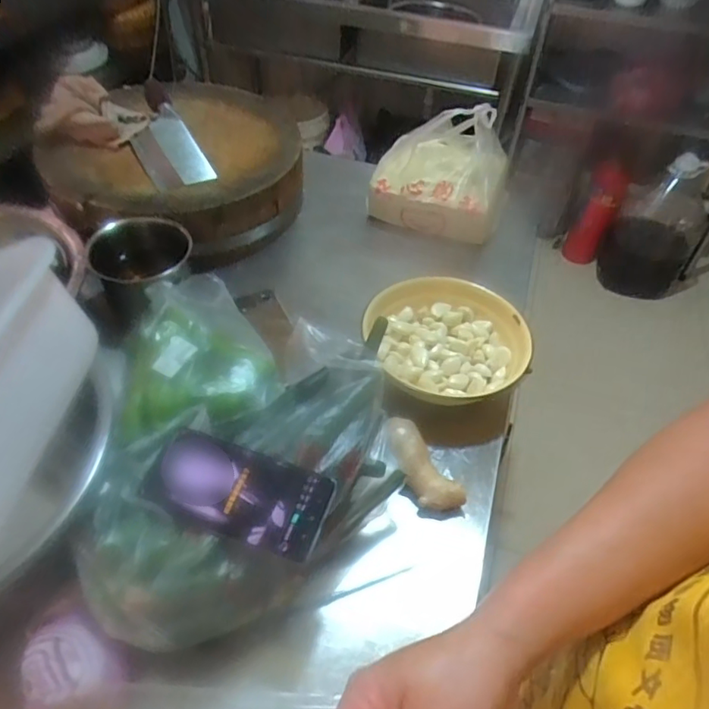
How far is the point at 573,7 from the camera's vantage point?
5.825 feet

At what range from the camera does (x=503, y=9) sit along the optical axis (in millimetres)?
2110

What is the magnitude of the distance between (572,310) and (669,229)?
1.261 feet

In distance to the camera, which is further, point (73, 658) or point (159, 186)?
point (159, 186)

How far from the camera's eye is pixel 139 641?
16.81 inches

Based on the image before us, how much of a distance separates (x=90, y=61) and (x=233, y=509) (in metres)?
2.204

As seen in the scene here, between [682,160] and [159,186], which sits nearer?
[159,186]

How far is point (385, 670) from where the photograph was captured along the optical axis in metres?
0.287

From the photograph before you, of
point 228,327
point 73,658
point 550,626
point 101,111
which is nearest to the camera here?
point 550,626

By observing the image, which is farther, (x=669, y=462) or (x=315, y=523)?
(x=315, y=523)

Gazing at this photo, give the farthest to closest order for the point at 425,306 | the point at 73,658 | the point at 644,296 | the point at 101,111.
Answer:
the point at 644,296, the point at 101,111, the point at 425,306, the point at 73,658

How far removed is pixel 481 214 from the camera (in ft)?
2.933

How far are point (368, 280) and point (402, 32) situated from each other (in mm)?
1156

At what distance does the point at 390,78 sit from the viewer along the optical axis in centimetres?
195.0

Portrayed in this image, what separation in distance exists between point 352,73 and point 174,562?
201.9 centimetres

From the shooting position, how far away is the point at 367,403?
0.536 metres

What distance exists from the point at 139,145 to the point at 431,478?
2.270 feet

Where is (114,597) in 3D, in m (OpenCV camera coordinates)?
(-0.186, 0.189, 0.432)

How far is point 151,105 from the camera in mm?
967

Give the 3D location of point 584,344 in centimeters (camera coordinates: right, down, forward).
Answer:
(73.2, -3.1, 176.9)

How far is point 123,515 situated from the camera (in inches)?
18.26

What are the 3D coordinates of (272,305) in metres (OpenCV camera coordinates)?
(-0.118, -0.071, 0.803)

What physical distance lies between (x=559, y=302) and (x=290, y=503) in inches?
65.37
